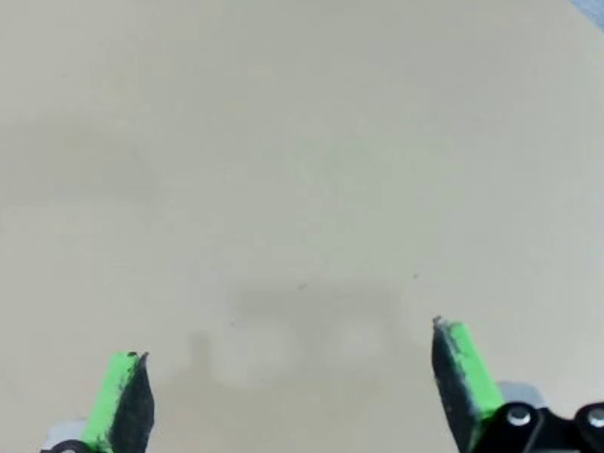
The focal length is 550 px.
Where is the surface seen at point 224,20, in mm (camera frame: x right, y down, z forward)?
(-39, -103, 260)

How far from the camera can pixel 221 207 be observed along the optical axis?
0.254m

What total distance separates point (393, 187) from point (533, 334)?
0.378 feet

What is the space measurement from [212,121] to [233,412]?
0.459 ft

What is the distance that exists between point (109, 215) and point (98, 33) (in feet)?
0.297

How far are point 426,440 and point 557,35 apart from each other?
9.90 inches

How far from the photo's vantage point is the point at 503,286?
281 millimetres

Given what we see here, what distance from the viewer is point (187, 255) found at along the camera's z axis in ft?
0.828

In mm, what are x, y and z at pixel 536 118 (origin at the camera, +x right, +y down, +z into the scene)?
(136, -61, 293)

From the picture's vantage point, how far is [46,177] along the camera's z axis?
0.786ft

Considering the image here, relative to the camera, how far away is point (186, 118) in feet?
0.831

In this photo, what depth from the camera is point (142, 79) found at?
0.822ft

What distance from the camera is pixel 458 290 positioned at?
276mm

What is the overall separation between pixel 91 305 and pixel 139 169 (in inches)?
2.68

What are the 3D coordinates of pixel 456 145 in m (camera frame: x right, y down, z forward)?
(0.083, -0.043, 0.282)

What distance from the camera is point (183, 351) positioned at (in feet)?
0.821

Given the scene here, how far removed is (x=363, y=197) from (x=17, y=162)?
0.559 ft

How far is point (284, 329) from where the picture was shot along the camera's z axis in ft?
0.848
